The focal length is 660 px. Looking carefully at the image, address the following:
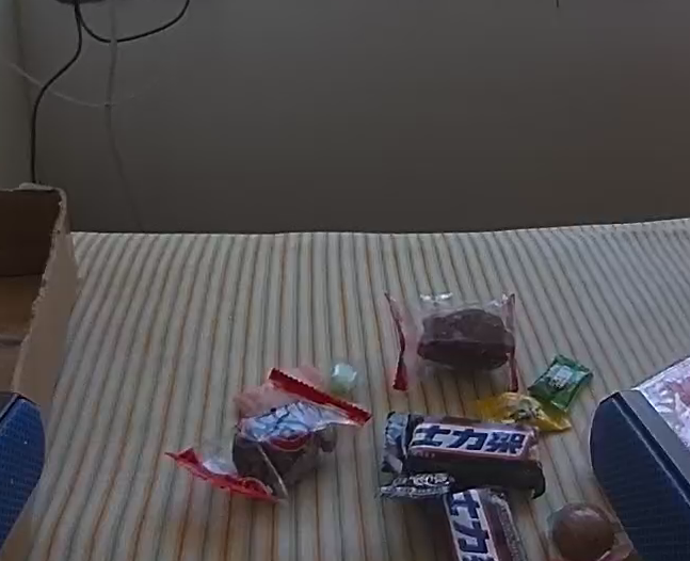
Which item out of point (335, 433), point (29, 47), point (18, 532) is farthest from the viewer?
point (29, 47)

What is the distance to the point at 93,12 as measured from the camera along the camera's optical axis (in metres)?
0.658

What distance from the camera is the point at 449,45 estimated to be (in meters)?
0.717

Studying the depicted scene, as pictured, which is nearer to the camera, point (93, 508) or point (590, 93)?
point (93, 508)

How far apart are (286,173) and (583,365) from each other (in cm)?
50.3

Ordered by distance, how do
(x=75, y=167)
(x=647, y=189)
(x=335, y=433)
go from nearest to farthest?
(x=335, y=433), (x=75, y=167), (x=647, y=189)

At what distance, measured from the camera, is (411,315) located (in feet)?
1.302

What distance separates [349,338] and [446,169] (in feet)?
1.529

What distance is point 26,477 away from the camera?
95 mm

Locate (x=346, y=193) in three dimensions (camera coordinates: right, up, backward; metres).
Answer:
(0.001, 0.106, -0.799)

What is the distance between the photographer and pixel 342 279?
1.394 ft

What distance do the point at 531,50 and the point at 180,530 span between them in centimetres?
66.9

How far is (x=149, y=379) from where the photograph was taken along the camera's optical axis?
13.37 inches

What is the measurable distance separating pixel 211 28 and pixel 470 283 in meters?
0.448

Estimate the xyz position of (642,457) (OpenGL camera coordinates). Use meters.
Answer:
(0.043, -0.026, -0.085)

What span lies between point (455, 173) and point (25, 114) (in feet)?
1.795

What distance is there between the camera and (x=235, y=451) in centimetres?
28.3

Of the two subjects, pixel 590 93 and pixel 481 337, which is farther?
pixel 590 93

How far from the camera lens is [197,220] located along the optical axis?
797 mm

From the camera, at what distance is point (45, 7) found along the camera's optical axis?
0.665m

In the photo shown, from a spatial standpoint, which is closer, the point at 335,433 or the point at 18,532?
the point at 18,532

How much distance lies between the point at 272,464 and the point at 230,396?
0.073m

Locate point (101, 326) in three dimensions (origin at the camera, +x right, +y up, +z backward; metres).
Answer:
(-0.145, -0.030, -0.374)
